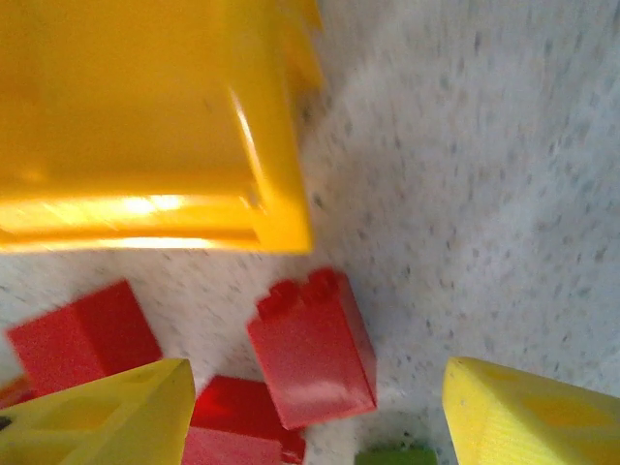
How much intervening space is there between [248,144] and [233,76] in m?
0.015

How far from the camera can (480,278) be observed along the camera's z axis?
0.136m

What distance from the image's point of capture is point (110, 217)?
0.368 ft

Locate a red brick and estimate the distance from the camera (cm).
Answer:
(315,349), 11.9 cm

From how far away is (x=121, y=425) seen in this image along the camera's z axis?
6.1cm

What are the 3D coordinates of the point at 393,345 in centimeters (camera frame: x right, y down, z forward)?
(3.2, 4.2, 14.6)

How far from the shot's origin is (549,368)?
138 mm

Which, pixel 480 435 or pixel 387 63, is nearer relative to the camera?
pixel 480 435

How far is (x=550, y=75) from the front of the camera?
0.122 meters

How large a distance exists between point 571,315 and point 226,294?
0.129 meters

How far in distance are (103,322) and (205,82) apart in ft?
0.315

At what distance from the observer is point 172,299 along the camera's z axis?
0.158 metres

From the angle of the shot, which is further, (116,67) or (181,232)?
(116,67)

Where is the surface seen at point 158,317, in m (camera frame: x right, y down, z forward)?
(-0.065, 0.034, 0.161)

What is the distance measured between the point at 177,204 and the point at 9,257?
11.8 cm

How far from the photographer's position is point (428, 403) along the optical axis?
0.485 ft

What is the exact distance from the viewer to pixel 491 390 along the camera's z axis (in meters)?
0.071

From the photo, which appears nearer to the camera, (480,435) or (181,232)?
(480,435)

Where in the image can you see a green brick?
[402, 455]
